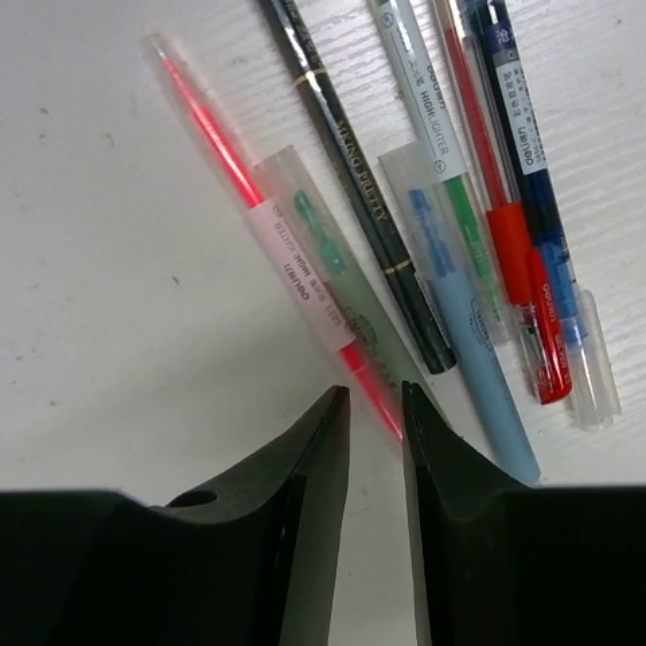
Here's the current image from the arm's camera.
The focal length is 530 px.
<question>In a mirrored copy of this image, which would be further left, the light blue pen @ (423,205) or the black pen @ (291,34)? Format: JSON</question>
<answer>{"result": "the light blue pen"}</answer>
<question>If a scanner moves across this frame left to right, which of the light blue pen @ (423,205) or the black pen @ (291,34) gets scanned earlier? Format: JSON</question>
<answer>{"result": "the black pen"}</answer>
